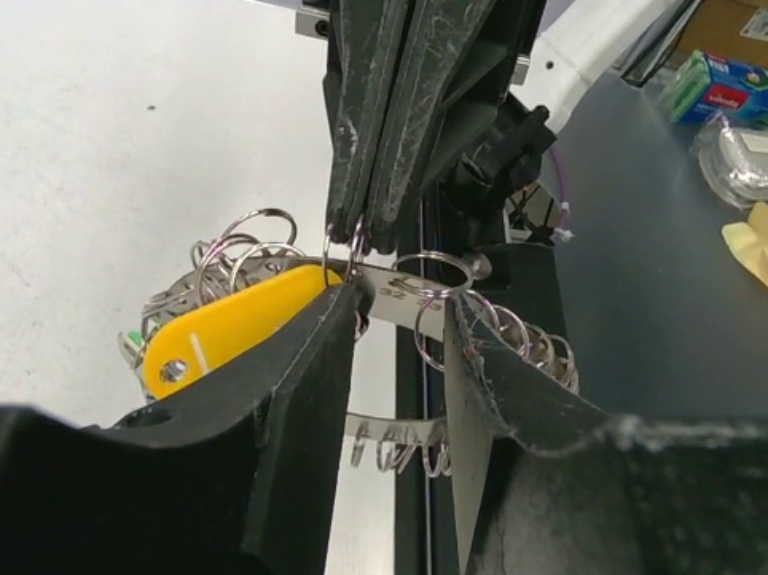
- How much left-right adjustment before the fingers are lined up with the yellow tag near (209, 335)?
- 42 mm to the left
